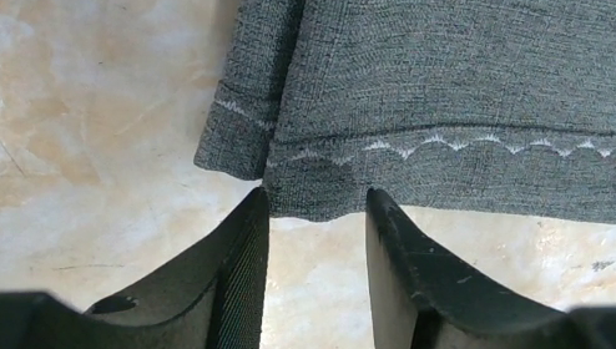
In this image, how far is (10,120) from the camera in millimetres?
139

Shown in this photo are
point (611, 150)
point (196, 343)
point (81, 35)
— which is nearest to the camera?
point (196, 343)

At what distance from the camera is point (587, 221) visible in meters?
0.222

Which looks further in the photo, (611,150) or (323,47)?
(611,150)

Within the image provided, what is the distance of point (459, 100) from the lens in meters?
0.169

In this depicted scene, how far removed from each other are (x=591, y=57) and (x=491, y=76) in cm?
3.8

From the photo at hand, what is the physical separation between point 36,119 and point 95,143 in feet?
0.052

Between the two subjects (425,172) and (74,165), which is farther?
(425,172)

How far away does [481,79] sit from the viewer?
0.551 ft

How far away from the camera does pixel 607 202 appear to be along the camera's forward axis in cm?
21.8

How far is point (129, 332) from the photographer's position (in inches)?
1.70

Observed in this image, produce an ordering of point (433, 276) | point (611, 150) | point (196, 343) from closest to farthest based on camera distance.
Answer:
point (196, 343) < point (433, 276) < point (611, 150)

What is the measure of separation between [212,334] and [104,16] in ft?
0.301

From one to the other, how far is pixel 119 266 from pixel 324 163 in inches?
2.90

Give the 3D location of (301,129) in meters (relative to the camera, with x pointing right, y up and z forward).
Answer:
(-0.002, 0.013, 0.150)

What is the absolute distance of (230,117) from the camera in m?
0.148

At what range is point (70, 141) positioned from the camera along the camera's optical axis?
0.146 m

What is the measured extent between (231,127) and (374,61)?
4.4 centimetres

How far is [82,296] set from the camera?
17.7cm

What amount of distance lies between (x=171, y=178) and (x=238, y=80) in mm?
39

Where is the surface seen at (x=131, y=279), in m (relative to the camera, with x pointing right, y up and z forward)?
(-0.057, -0.034, 0.179)

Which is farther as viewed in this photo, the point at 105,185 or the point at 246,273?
the point at 105,185

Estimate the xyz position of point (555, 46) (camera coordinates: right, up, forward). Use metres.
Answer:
(0.080, 0.041, 0.170)
